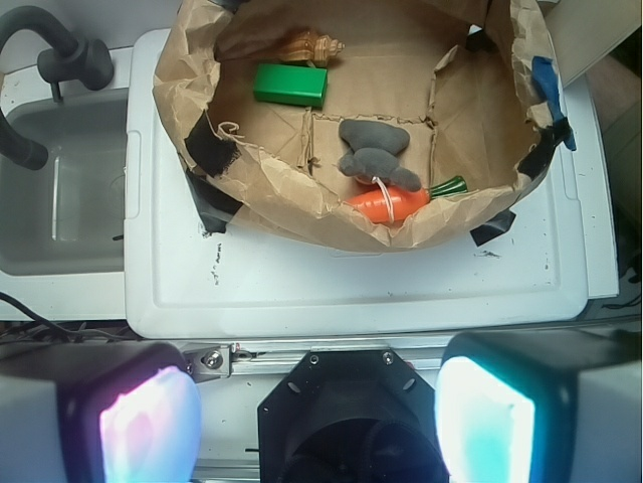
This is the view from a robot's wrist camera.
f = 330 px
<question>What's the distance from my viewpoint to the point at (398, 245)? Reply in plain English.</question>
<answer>Roughly 6.2 in.</answer>
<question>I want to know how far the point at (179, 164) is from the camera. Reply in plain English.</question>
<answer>The depth is 11.5 in.</answer>
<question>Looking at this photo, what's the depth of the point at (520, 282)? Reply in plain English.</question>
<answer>Roughly 10.9 in from the viewpoint.</answer>
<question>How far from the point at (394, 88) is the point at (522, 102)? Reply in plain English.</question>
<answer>It comes to 4.7 in.</answer>
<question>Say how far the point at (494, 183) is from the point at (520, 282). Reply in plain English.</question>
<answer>Estimated: 3.4 in.</answer>
